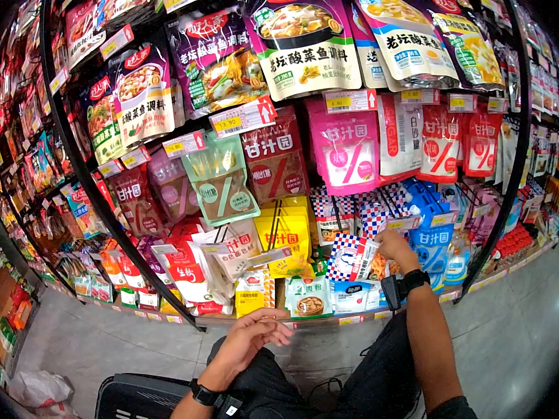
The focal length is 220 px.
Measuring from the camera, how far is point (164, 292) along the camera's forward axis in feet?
2.144

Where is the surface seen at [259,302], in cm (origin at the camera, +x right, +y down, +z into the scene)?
(-7.2, 34.6, 74.6)

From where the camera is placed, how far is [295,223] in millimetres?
631

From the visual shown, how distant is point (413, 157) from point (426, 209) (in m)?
0.209

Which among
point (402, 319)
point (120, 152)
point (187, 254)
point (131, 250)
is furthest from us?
point (187, 254)

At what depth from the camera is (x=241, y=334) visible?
0.295 meters

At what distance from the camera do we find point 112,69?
32.9 cm

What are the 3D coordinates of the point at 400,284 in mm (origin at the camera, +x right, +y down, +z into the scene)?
(239, 145, 356)

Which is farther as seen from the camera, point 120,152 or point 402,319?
point 120,152

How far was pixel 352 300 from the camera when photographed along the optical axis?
0.655 meters

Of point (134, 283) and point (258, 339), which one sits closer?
point (258, 339)

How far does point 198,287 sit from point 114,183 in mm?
444

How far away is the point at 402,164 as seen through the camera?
1.454ft

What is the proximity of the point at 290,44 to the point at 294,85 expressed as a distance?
3.02 inches

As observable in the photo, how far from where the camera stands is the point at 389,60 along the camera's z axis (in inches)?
9.01

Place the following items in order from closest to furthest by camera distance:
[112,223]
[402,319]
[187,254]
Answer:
[402,319], [112,223], [187,254]

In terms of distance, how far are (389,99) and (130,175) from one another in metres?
0.676

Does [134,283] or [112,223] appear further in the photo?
[134,283]

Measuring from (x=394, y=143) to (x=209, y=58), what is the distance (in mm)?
439

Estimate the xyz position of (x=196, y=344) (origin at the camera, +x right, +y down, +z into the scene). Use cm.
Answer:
(-38.1, 63.0, 79.9)

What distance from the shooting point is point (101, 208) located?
0.452m

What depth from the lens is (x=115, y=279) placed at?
0.731m

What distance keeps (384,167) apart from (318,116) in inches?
7.44
